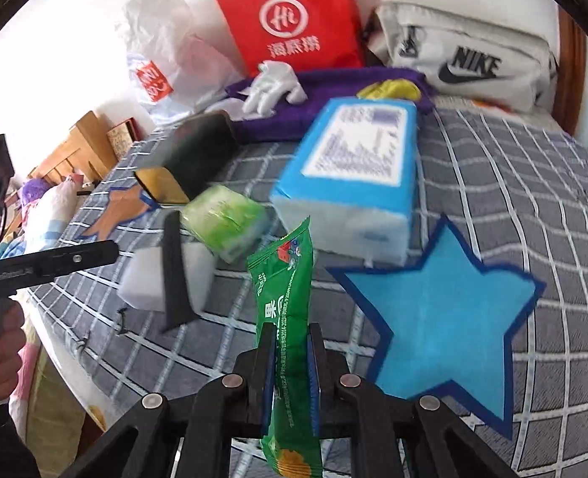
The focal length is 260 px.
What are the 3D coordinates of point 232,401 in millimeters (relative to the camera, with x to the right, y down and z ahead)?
(-19, 49, 66)

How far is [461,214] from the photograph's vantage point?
0.186m

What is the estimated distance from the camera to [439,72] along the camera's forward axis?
0.310 meters

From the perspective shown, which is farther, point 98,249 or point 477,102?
point 477,102

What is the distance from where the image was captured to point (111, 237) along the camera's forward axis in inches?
11.38

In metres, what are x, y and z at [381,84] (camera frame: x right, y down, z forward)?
(0.117, -0.211, 0.289)

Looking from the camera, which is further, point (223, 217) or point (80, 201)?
point (80, 201)

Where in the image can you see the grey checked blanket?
(538, 213)

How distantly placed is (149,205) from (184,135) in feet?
0.354

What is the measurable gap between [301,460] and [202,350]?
0.113 metres

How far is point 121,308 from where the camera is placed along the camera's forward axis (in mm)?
208

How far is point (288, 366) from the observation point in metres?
0.101

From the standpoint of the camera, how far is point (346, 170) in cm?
16.2

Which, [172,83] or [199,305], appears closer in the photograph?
[199,305]

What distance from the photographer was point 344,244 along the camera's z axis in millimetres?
179

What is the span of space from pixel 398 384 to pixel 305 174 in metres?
0.143

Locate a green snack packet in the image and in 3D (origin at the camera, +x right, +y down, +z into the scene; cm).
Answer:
[287,314], at (-0.3, 3.3, 11.1)

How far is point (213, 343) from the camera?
0.169m

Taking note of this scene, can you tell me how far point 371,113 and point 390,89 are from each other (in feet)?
0.227
